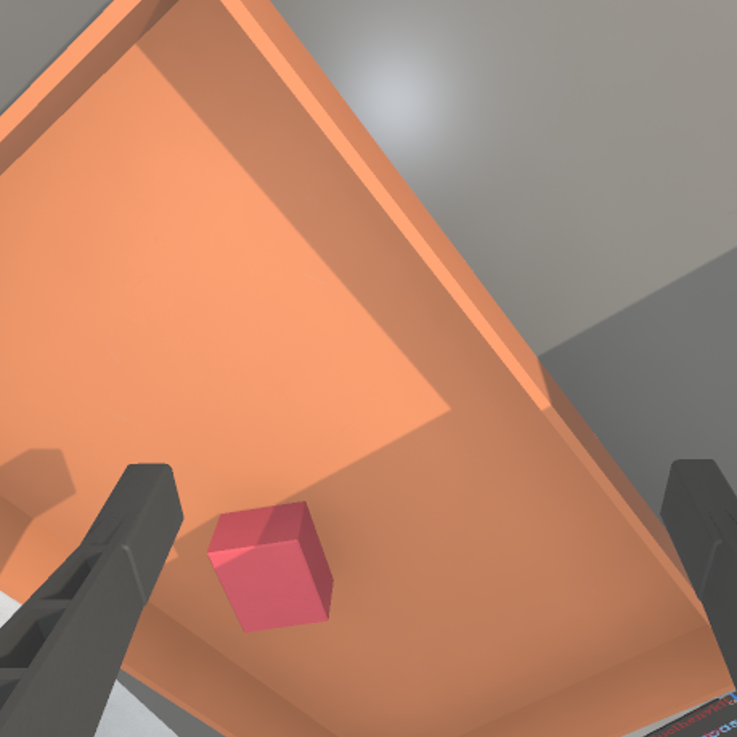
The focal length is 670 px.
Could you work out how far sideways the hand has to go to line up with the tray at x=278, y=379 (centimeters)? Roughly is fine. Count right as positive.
-4
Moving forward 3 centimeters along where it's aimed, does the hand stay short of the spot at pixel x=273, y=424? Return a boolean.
true
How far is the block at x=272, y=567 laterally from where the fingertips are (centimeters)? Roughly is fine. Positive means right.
-5
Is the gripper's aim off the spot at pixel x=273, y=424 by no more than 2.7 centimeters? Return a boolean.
false
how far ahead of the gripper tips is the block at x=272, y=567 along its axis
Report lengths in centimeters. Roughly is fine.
3
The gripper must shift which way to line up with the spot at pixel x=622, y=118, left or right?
right
